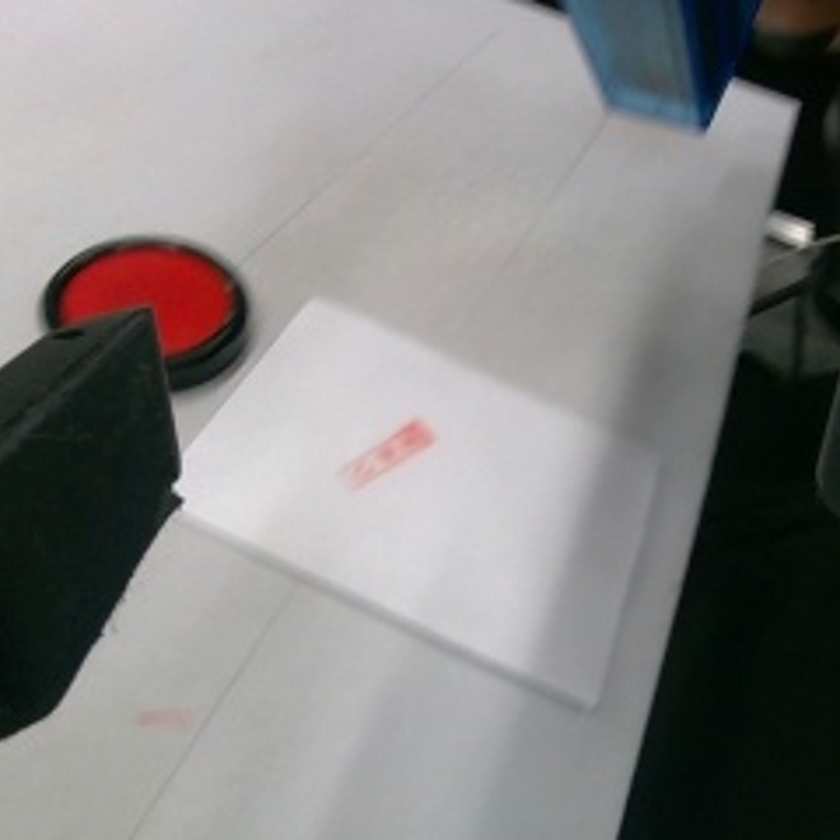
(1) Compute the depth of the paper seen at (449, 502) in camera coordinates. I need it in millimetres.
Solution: Approx. 252 millimetres
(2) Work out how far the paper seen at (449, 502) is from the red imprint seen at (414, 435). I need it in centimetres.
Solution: Approx. 2.9 centimetres
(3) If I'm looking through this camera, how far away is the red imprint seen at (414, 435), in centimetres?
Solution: Approx. 26.6 centimetres
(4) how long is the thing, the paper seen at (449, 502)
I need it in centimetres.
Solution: Approx. 14.6 centimetres
